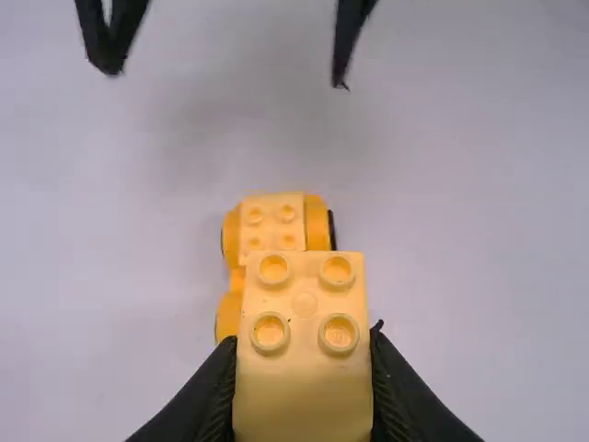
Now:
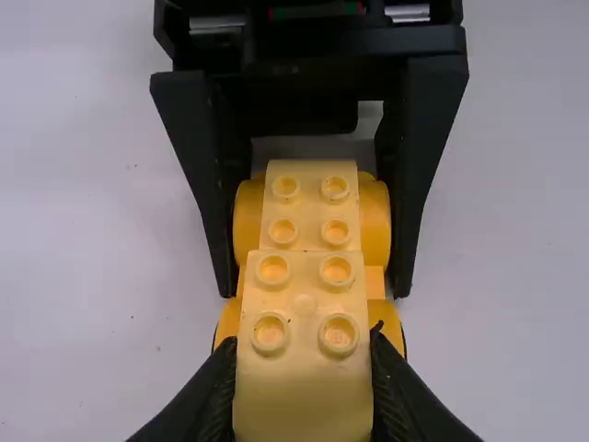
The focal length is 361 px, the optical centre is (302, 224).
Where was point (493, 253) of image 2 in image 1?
[438, 241]
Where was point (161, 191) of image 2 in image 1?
[188, 225]
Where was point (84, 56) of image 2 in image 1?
[110, 125]
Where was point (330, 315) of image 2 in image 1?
moved
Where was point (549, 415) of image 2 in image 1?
[481, 350]
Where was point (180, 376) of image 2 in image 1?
hidden
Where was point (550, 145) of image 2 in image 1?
[478, 152]
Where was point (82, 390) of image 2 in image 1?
[155, 375]
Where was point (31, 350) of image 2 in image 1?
[114, 352]
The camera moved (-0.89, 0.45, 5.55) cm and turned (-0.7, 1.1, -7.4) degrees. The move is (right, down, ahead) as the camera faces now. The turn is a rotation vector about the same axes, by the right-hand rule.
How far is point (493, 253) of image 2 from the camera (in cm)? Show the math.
Match in image 1: (438, 241)
Lens distortion: small
Without the rotation = (438, 241) rotated by (0.7, -1.1, 7.4) degrees = (427, 253)
Disparity in x = 427 - 493 = -66 px
Pixels from centre = 427 - 302 = 125 px
Depth = (focal length * move right - pixels from centre * move ahead) / disparity = (361 * (-0.89) - 125 * 5.55) / (-66) = (-321.29 - 693.75) / (-66) = -1015.04 / (-66) = 15.4 cm
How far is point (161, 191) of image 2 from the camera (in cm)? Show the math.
Match in image 1: (188, 225)
Lens distortion: small
Without the rotation = (188, 225) rotated by (0.7, -1.1, 7.4) degrees = (181, 205)
Disparity in x = 181 - 161 = 20 px
Pixels from centre = 181 - 302 = -121 px
Depth = (focal length * move right - pixels from centre * move ahead) / disparity = (361 * (-0.89) - (-121) * 5.55) / 20 = (-321.29 - (-671.55)) / 20 = 350.26 / 20 = 17.5 cm
